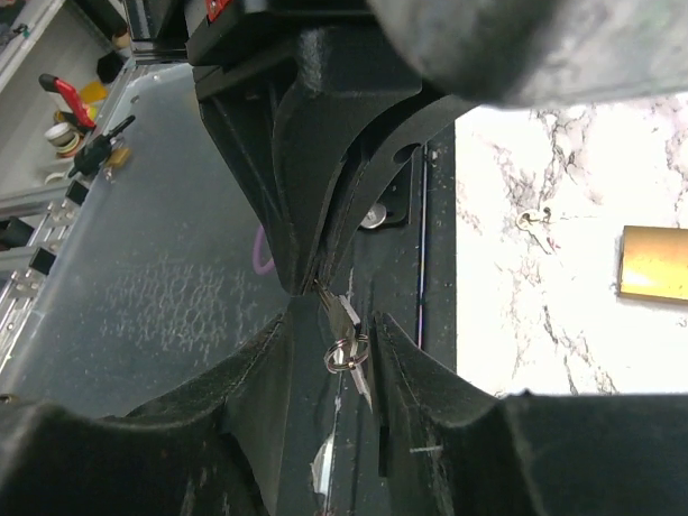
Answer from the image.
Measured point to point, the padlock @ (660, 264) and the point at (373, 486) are 255 millimetres apart.
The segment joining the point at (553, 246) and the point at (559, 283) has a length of 34 millimetres.
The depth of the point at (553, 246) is 351 millimetres.
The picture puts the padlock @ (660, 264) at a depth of 299 millimetres.
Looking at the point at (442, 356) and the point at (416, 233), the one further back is the point at (416, 233).
